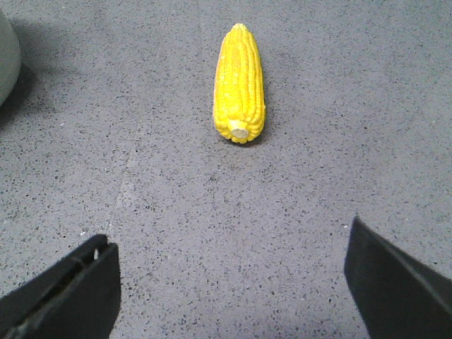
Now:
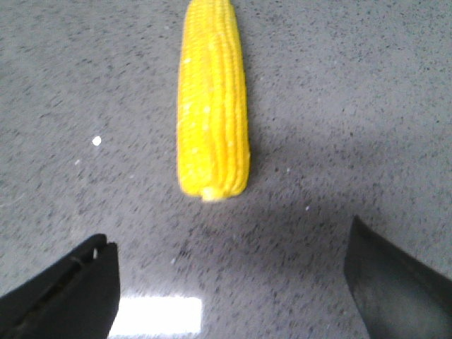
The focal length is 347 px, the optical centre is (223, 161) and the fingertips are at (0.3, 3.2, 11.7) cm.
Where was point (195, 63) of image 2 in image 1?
[228, 56]
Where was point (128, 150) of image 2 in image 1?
[176, 117]
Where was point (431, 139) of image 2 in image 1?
[404, 120]
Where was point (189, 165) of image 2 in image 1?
[222, 104]
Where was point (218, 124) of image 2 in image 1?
[243, 82]
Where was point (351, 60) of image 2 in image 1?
[338, 76]
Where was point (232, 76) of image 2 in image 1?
[253, 62]
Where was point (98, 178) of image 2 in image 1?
[152, 132]
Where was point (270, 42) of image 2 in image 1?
[280, 65]
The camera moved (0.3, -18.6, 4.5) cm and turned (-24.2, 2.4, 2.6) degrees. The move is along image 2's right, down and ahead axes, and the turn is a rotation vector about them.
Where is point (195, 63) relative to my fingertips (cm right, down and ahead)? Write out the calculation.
Same point in image 1: (228, 56)
Lens distortion: small
Without the rotation = (228, 56) rotated by (24.2, -2.4, -2.6) degrees = (203, -141)
Disparity in y = -141 - 63 = -204 px
Pixels from centre = -141 - 161 = -302 px
Depth = (focal length × move down - pixels from centre × move ahead) / disparity = (347 × (-18.6) - (-302) × 4.5) / (-204) = (-6454.2 - (-1359)) / (-204) = -5095.2 / (-204) = 25.0 cm
Right of the camera = (x - centre x) × depth / focal length = (195 - 223) × 25.0 / 347 = -2.0 cm
Down from the camera = (y - centre y) × depth / focal length = (63 - 161) × 25.0 / 347 = -7.1 cm
Offset = (right, down, depth) - fingertips = (-2.0, -7.1, 25.0) - (0.3, 3.2, 11.7) = (-2.3, -10.3, 13.3) cm
Between the fingers? no
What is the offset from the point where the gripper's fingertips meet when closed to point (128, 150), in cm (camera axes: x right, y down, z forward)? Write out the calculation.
Same point in image 1: (176, 117)
Lens distortion: small
Without the rotation = (176, 117) rotated by (24.2, -2.4, -2.6) degrees = (146, -49)
Disparity in y = -49 - 150 = -199 px
Pixels from centre = -49 - 161 = -210 px
Depth = (focal length × move down - pixels from centre × move ahead) / disparity = (347 × (-18.6) - (-210) × 4.5) / (-199) = (-6454.2 - (-945)) / (-199) = -5509.2 / (-199) = 27.7 cm
Right of the camera = (x - centre x) × depth / focal length = (128 - 223) × 27.7 / 347 = -7.6 cm
Down from the camera = (y - centre y) × depth / focal length = (150 - 161) × 27.7 / 347 = -0.9 cm
Offset = (right, down, depth) - fingertips = (-7.6, -0.9, 27.7) - (0.3, 3.2, 11.7) = (-7.9, -4.1, 16.0) cm
Between the fingers? no
